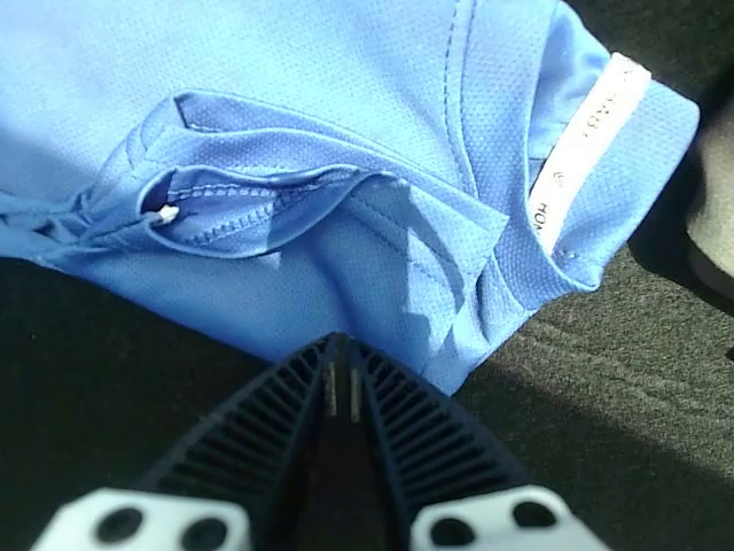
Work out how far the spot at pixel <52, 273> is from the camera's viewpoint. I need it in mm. 181 mm
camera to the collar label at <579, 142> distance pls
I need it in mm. 141 mm
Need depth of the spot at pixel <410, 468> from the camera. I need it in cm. 8.9 cm
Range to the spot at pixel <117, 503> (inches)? 2.9 in
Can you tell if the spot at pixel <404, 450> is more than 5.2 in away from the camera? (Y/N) N
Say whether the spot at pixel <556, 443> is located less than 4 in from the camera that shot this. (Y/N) N
